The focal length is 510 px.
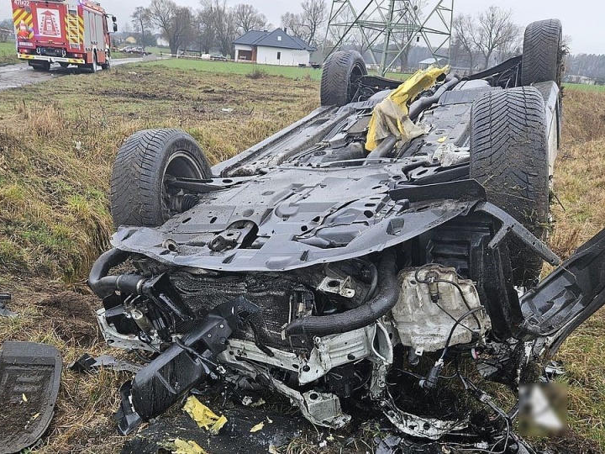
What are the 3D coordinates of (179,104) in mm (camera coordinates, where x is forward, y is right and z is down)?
(10054, -2488, -2467)

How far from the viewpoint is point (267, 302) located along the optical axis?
2141 millimetres

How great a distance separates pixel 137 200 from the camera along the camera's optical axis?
2.88 m

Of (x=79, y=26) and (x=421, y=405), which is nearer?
(x=421, y=405)

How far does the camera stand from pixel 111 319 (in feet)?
7.84

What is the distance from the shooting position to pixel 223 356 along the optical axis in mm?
2292

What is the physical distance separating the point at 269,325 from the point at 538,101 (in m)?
1.71

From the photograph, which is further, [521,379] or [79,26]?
[79,26]

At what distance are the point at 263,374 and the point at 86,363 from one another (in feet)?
3.84

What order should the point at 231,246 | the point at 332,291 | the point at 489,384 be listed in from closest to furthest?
the point at 332,291, the point at 231,246, the point at 489,384

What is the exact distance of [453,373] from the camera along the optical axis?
2929 millimetres

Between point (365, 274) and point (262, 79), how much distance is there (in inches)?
790

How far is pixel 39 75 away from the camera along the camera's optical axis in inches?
526

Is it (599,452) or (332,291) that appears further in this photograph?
(599,452)

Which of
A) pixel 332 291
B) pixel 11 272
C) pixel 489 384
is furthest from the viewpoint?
pixel 11 272

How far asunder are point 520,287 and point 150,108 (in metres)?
7.70

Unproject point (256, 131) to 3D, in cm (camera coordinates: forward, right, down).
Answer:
(805, -74, -153)

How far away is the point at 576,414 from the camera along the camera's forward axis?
2.67 m

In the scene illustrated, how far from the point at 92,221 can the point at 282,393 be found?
3.26 meters

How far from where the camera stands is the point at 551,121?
13.6ft

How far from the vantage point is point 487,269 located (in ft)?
7.07

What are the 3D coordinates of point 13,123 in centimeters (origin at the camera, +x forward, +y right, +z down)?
(580, -343, -123)

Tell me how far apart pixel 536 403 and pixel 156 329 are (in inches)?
71.0
